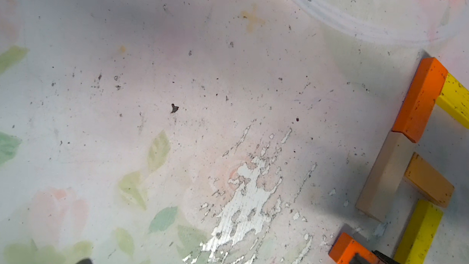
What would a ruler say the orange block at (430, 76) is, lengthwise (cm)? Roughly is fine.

roughly 9 cm

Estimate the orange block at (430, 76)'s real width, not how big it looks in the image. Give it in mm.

roughly 33 mm

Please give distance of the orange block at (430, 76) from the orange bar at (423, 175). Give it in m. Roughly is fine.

roughly 0.11 m

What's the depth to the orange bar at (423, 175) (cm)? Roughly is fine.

roughly 29 cm

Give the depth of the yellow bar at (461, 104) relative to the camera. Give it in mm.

roughly 303 mm

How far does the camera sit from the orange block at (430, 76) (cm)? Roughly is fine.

roughly 28 cm

